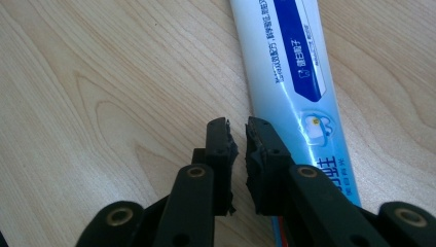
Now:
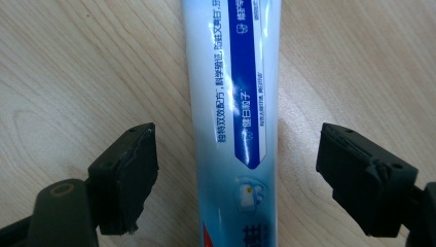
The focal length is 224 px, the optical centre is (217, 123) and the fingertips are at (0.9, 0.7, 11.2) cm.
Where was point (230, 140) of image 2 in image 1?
[288, 79]
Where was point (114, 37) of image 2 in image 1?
[175, 35]
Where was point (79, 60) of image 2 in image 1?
[148, 56]
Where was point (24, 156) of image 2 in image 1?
[100, 140]
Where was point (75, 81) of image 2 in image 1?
[144, 73]
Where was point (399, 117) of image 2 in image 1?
out of view
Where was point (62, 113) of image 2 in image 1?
[133, 100]
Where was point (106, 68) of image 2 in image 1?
[169, 59]
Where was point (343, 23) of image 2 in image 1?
out of view
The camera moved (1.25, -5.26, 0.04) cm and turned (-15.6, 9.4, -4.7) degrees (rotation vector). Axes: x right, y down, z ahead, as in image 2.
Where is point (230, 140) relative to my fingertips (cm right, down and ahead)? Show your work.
In image 1: (288, 79)
Lens distortion: small
Corrected for the turn = (288, 79) rotated by (15.6, -9.4, 4.7) degrees = (260, 19)
Parallax in y = 19 - 140 = -121 px
Pixels from centre = 19 - 123 = -104 px
Depth = (focal length * move down - pixels from centre * move ahead) / parallax = (224 * (-5.26) - (-104) * 0.04) / (-121) = (-1178.24 - (-4.16)) / (-121) = -1174.08 / (-121) = 9.7 cm
Right of the camera = (x - centre x) * depth / focal length = (230 - 217) * 9.7 / 224 = 0.6 cm
Down from the camera = (y - centre y) * depth / focal length = (140 - 123) * 9.7 / 224 = 0.7 cm
From the fingertips = (right, down, depth) - fingertips = (0.6, 0.7, 9.7) - (0.9, 0.7, 11.2) = (-0.3, 0.0, -1.5) cm
Between the fingers? yes
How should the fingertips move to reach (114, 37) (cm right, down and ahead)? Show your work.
In image 1: (175, 35)
Lens distortion: small
Corrected for the turn = (175, 35) rotated by (15.6, -9.4, 4.7) degrees = (136, -59)
Parallax in y = -59 - 37 = -96 px
Pixels from centre = -59 - 123 = -182 px
Depth = (focal length * move down - pixels from centre * move ahead) / parallax = (224 * (-5.26) - (-182) * 0.04) / (-96) = (-1178.24 - (-7.28)) / (-96) = -1170.96 / (-96) = 12.2 cm
Right of the camera = (x - centre x) * depth / focal length = (114 - 217) * 12.2 / 224 = -5.6 cm
Down from the camera = (y - centre y) * depth / focal length = (37 - 123) * 12.2 / 224 = -4.7 cm
From the fingertips = (right, down, depth) - fingertips = (-5.6, -4.7, 12.2) - (0.9, 0.7, 11.2) = (-6.5, -5.4, 1.0) cm
Between the fingers? no
